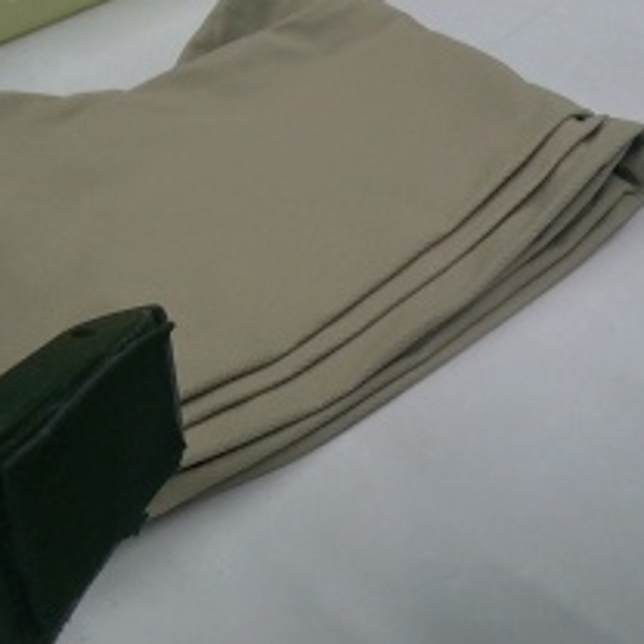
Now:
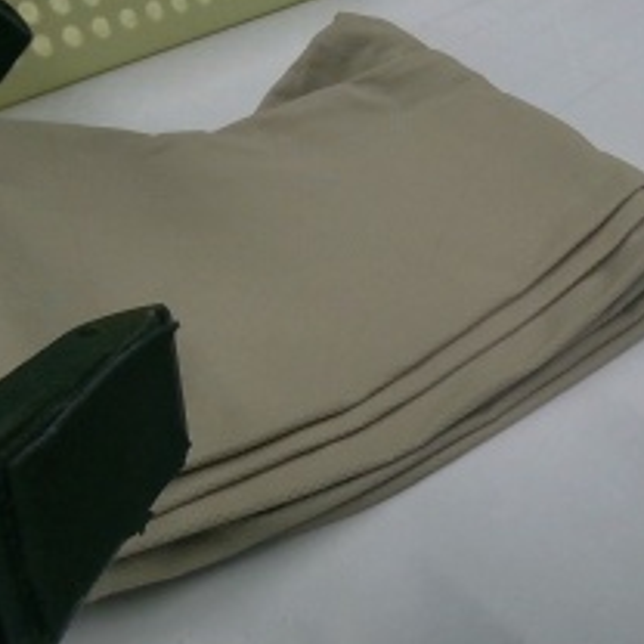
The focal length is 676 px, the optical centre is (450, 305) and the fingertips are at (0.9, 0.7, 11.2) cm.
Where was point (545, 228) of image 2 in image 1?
[472, 164]
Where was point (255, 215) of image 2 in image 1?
[173, 171]
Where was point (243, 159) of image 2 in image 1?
[161, 116]
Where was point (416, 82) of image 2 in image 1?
[339, 24]
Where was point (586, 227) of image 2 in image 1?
[515, 161]
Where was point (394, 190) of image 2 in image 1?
[319, 137]
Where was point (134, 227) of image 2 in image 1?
[44, 192]
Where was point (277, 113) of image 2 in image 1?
[196, 66]
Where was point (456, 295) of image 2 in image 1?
[384, 239]
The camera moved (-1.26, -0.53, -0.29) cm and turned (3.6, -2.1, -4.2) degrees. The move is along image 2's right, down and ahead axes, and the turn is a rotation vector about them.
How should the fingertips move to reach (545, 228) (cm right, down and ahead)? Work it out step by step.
Same point in image 1: (472, 164)
Lens distortion: small
With the camera's turn undone = (472, 164) rotated by (-3.6, 2.1, 4.2) degrees = (505, 210)
Parallax in x = 505 - 545 = -40 px
Pixels from centre = 505 - 450 = 55 px
Depth = (focal length · move right - pixels from centre · move ahead) / parallax = (676 · (-1.26) - 55 · (-0.29)) / (-40) = (-851.76 - (-15.95)) / (-40) = -835.81 / (-40) = 20.9 cm
Right of the camera = (x - centre x) · depth / focal length = (545 - 450) · 20.9 / 676 = 2.9 cm
Down from the camera = (y - centre y) · depth / focal length = (228 - 305) · 20.9 / 676 = -2.4 cm
Offset = (right, down, depth) - fingertips = (2.9, -2.4, 20.9) - (0.9, 0.7, 11.2) = (2.0, -3.1, 9.7) cm
Is that point where the fingertips would close? no
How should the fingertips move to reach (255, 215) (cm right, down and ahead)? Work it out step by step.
Same point in image 1: (173, 171)
Lens distortion: small
With the camera's turn undone = (173, 171) rotated by (-3.6, 2.1, 4.2) degrees = (213, 198)
Parallax in x = 213 - 255 = -42 px
Pixels from centre = 213 - 450 = -237 px
Depth = (focal length · move right - pixels from centre · move ahead) / parallax = (676 · (-1.26) - (-237) · (-0.29)) / (-42) = (-851.76 - 68.73) / (-42) = -920.49 / (-42) = 21.9 cm
Right of the camera = (x - centre x) · depth / focal length = (255 - 450) · 21.9 / 676 = -6.3 cm
Down from the camera = (y - centre y) · depth / focal length = (215 - 305) · 21.9 / 676 = -2.9 cm
Offset = (right, down, depth) - fingertips = (-6.3, -2.9, 21.9) - (0.9, 0.7, 11.2) = (-7.2, -3.6, 10.7) cm
Is that point where the fingertips would close? no
